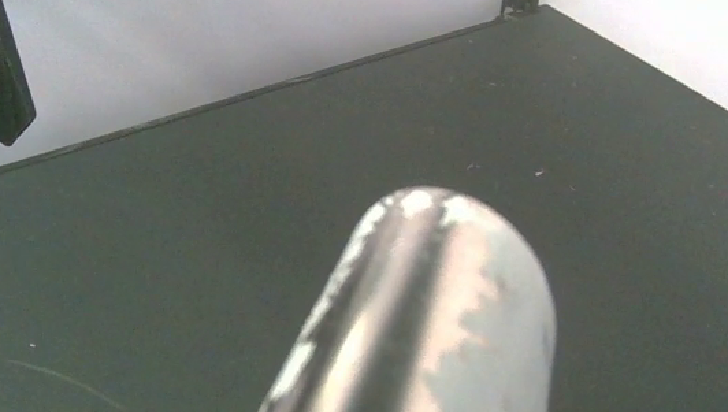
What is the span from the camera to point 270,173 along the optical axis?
417 millimetres

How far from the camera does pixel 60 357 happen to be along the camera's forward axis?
0.311 meters

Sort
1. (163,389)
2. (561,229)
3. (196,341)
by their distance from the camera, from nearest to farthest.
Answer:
1. (163,389)
2. (196,341)
3. (561,229)

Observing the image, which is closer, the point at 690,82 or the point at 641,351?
the point at 641,351

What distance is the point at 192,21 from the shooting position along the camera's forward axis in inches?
19.47

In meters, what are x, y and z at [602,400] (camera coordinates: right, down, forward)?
(0.119, 0.097, 0.283)

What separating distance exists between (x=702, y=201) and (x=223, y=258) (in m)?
0.318

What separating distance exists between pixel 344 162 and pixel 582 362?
0.693ft

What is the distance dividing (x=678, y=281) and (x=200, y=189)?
30.8cm

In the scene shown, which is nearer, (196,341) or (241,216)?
(196,341)

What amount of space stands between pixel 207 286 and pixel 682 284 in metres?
0.278

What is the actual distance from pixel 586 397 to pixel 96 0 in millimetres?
427

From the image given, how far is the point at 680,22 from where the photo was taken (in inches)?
20.03

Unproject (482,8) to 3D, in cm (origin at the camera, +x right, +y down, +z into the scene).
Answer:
(13.1, -21.6, 65.1)

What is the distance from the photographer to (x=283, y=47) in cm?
55.0

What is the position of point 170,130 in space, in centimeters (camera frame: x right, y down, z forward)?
(-14.3, -5.6, 45.5)

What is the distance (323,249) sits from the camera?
0.362 m

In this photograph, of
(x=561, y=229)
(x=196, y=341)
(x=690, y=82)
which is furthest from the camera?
(x=690, y=82)

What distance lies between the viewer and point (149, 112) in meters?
0.516

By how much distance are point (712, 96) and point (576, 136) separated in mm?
161

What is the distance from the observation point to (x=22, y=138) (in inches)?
18.63

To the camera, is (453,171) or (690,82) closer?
(453,171)

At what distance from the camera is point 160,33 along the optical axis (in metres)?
0.487
